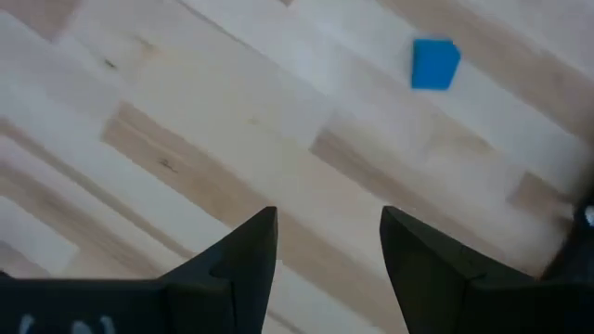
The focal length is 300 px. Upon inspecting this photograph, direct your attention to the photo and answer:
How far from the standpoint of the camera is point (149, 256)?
255mm

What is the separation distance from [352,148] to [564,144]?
0.177 meters

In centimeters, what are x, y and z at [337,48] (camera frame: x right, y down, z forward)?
(3.0, -9.9, 24.7)

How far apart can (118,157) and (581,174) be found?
1.272ft

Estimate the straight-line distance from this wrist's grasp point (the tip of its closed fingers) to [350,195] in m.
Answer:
0.146

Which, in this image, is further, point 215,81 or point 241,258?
point 215,81

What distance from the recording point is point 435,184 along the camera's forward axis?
0.250 metres

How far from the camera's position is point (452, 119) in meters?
0.248

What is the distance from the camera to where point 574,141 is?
24.7cm

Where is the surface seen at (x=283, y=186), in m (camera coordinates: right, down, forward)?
(-0.014, 0.014, 0.252)

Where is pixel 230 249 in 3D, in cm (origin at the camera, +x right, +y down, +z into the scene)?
(-1.7, 1.9, 7.2)

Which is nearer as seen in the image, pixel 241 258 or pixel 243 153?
pixel 241 258

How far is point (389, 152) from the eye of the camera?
250 millimetres

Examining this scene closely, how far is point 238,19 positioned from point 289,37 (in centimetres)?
4.4

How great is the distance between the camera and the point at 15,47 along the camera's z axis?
9.82 inches

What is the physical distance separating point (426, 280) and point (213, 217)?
0.209m

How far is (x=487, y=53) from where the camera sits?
0.806ft

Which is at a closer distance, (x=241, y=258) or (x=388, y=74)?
(x=241, y=258)

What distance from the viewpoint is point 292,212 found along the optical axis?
253mm

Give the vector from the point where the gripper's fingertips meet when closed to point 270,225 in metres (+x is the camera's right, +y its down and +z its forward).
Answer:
(-0.020, -0.002, -0.020)

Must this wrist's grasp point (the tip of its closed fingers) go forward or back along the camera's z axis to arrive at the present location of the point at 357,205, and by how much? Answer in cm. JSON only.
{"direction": "forward", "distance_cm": 14.2}

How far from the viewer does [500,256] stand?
0.252 meters

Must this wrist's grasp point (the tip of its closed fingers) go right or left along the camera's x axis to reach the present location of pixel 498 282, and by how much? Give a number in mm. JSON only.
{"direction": "right", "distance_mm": 27}

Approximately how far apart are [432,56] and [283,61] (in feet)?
0.395

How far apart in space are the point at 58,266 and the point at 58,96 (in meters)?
0.146
